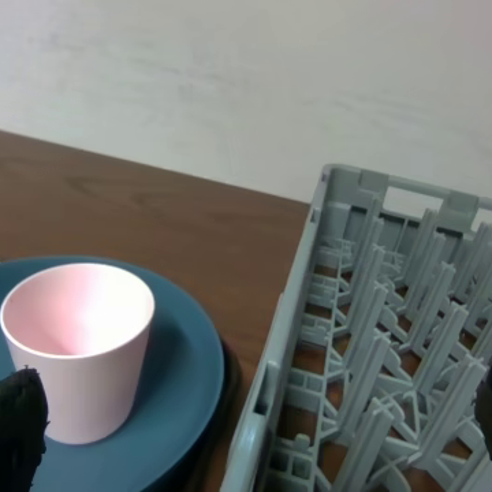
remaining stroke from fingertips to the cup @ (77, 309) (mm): 153
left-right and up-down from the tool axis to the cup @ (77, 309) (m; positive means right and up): [-0.107, -0.075]
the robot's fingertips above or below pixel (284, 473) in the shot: above
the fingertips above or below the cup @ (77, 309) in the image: below
